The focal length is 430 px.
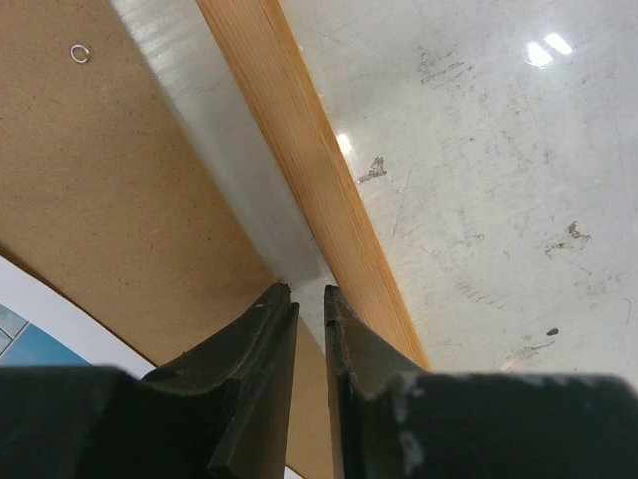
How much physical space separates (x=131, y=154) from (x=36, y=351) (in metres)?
0.08

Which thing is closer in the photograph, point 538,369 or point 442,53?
point 442,53

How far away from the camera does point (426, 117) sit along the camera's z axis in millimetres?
144

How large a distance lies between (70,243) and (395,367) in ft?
0.36

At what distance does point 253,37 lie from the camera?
0.381 feet

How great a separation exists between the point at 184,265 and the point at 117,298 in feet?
0.08

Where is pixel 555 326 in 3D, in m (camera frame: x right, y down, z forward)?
(0.112, 0.041, 0.201)

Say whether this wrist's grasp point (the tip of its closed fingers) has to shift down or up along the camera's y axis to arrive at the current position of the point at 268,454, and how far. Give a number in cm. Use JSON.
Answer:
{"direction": "down", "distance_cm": 2.9}

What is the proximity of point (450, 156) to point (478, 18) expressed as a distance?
4.4cm

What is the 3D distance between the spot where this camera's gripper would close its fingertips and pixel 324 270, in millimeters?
14

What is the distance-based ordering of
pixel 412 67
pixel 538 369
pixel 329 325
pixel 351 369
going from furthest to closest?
pixel 538 369 → pixel 412 67 → pixel 329 325 → pixel 351 369

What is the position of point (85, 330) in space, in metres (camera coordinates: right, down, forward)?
(-0.080, 0.031, 0.147)

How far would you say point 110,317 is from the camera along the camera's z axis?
0.15 m

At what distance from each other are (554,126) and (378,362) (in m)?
0.12

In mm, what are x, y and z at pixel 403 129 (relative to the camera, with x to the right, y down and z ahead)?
(28, -37, 144)

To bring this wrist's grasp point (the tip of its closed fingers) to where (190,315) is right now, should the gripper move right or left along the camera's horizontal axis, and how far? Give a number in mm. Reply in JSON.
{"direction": "left", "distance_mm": 42}

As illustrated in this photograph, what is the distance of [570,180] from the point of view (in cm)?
16.7

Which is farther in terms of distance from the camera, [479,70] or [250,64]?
[479,70]

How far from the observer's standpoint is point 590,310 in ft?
0.66

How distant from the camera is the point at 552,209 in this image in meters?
0.17

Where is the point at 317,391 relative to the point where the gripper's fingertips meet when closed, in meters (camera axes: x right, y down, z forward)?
(0.004, 0.046, 0.035)

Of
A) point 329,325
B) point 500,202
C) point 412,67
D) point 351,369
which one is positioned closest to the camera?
point 351,369

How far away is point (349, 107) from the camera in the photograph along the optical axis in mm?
137

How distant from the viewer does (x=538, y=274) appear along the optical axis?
0.18 meters

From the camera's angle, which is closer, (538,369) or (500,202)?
(500,202)

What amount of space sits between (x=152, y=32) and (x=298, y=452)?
178mm

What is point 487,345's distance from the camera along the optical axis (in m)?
0.20
